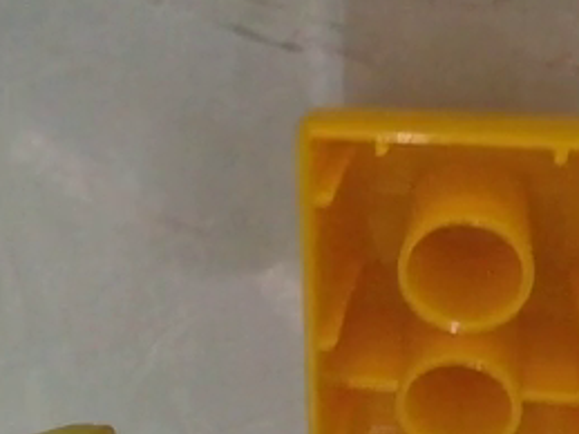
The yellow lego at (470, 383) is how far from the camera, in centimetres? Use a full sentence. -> Seen from the camera, the yellow lego at (470, 383) lies at a depth of 9.5 cm.
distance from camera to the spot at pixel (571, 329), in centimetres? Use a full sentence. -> As far as I can tell, the spot at pixel (571, 329) is 9.7 cm from the camera.
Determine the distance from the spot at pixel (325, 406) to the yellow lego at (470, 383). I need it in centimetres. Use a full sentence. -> The distance separating the spot at pixel (325, 406) and the yellow lego at (470, 383) is roughly 1.6 cm.
